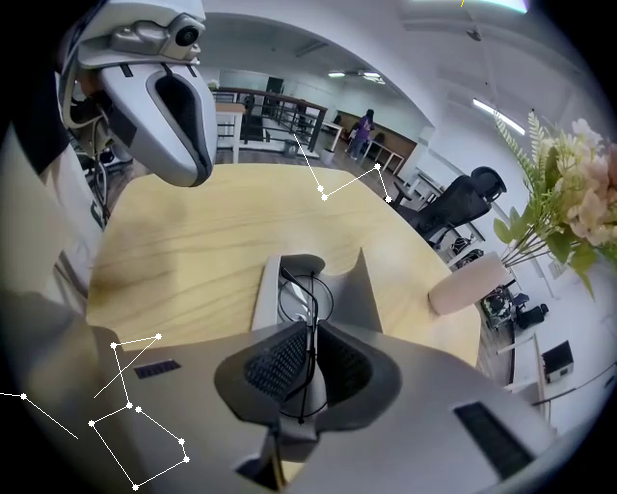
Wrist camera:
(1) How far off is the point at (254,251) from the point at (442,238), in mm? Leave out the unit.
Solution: 1485
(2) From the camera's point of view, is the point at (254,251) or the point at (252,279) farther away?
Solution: point at (254,251)
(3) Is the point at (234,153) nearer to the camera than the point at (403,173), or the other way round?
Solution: point at (234,153)
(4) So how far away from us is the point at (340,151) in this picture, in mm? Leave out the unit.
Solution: 3985
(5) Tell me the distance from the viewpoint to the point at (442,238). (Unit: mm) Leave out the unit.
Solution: 1037
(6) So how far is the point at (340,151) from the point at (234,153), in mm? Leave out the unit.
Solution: 3605
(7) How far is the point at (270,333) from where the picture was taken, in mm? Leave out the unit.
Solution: 82
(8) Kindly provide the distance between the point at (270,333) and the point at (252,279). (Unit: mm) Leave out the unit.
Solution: 72
